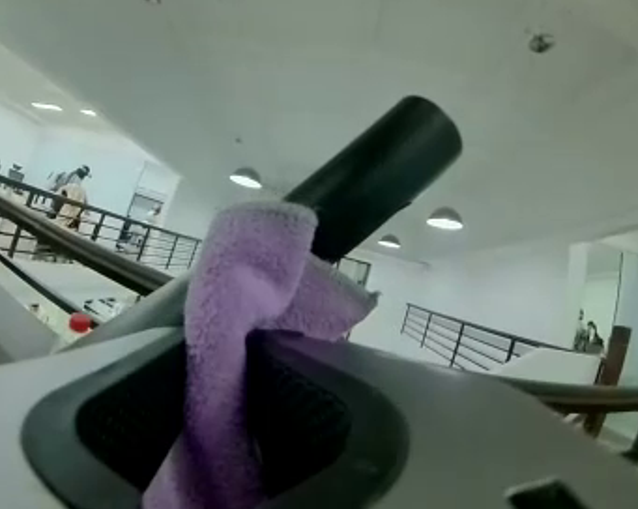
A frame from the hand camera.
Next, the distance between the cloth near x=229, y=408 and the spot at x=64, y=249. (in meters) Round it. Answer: ~0.9 meters
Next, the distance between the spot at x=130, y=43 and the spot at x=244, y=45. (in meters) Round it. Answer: ~1.3 meters
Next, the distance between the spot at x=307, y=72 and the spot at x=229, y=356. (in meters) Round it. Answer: ~3.6 meters
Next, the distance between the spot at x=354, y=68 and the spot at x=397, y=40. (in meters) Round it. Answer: ~0.6 meters
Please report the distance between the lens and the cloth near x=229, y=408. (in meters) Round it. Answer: ~0.1 meters
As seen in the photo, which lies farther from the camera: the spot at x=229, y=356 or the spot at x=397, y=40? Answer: the spot at x=397, y=40
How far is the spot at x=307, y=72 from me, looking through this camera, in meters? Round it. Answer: ~3.0 meters
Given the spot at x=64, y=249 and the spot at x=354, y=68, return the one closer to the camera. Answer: the spot at x=64, y=249
